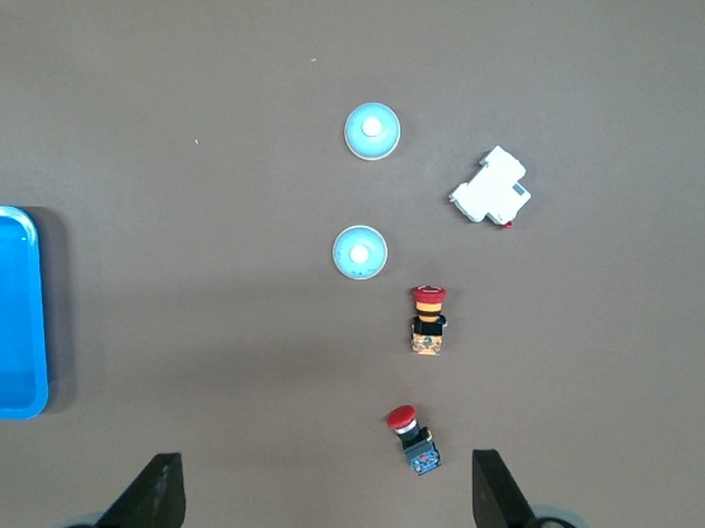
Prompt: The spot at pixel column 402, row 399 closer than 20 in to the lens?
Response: No.

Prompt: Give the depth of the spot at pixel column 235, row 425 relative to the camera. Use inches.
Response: About 24.4 in.

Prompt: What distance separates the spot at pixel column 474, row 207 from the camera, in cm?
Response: About 54.2 cm.

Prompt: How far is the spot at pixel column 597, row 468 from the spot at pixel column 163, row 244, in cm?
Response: About 60.5 cm.

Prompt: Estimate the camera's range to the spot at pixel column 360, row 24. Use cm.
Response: About 56.5 cm.

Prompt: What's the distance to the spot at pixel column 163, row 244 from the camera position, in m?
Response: About 0.603 m.

